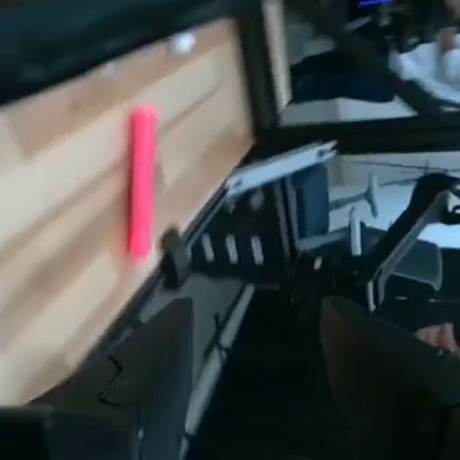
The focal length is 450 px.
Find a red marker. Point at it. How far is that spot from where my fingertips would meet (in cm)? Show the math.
Where the fingertips would meet: pixel (262, 320), depth ≈ 11.0 cm
Red marker: pixel (145, 112), depth ≈ 35.9 cm
Forward = object depth − fingertip depth = 35.9 − 11.0 = 24.9 cm
Right of the fingertips ≈ -7.1 cm
Down from the fingertips ≈ -12.3 cm
Distance = √(forward² + right² + down²) = √(24.9² + (-7.1)² + (-12.3)²) = 28.7 cm
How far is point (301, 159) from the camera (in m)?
0.56
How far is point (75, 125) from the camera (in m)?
0.30
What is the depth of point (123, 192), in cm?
35.8
